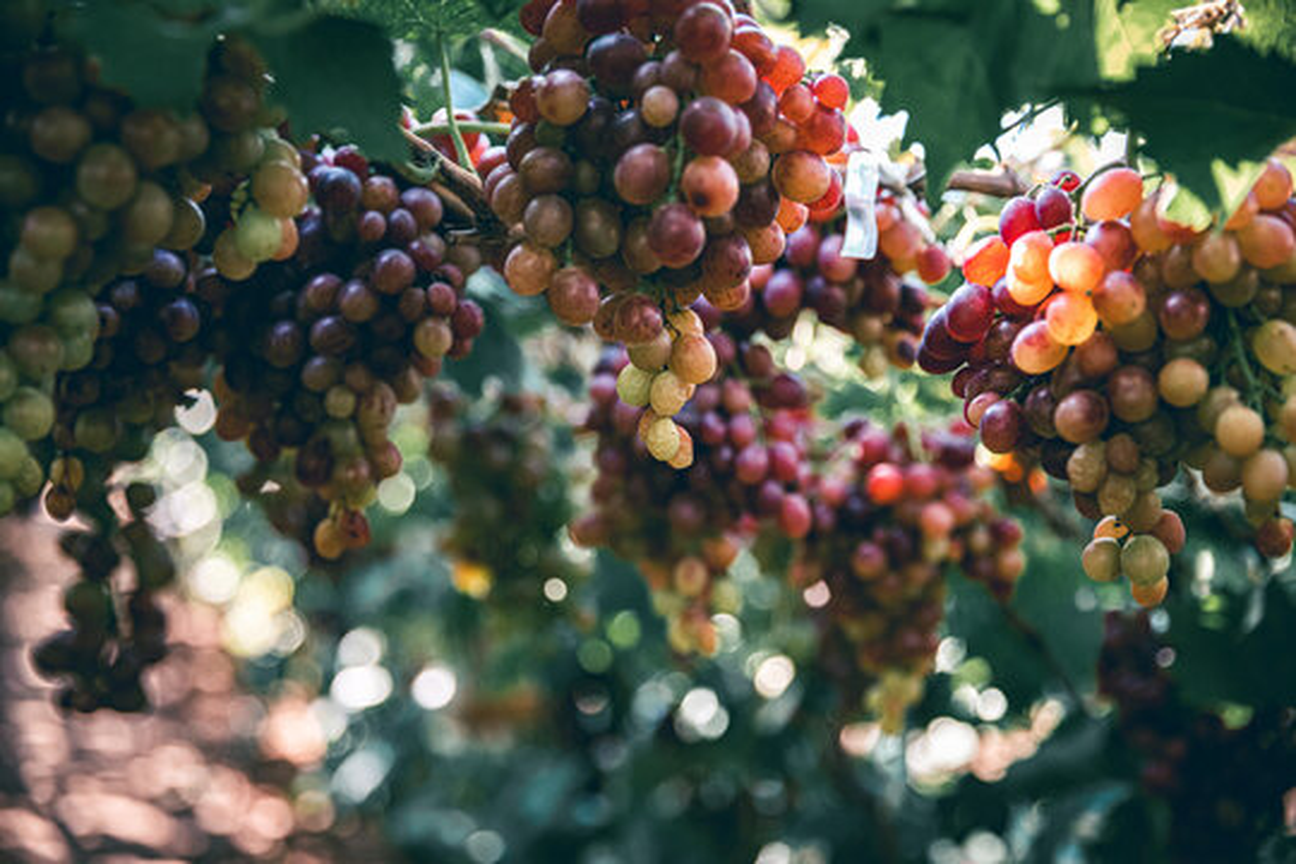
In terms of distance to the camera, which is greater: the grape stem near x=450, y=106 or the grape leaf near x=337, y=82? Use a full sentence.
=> Between the grape stem near x=450, y=106 and the grape leaf near x=337, y=82, the greater distance from the camera belongs to the grape stem.
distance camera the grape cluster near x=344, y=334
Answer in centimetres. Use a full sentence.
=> Relative to the camera, the grape cluster near x=344, y=334 sits at a depth of 69.8 centimetres.
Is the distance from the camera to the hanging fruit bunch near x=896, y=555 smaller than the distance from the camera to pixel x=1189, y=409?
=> no
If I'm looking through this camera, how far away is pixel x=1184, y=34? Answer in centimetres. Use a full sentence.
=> Along the camera's viewing axis, pixel x=1184, y=34 is 67.8 centimetres out.
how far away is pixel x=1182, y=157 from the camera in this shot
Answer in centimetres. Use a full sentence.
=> The depth of pixel x=1182, y=157 is 57.3 centimetres.
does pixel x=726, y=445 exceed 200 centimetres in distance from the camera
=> no
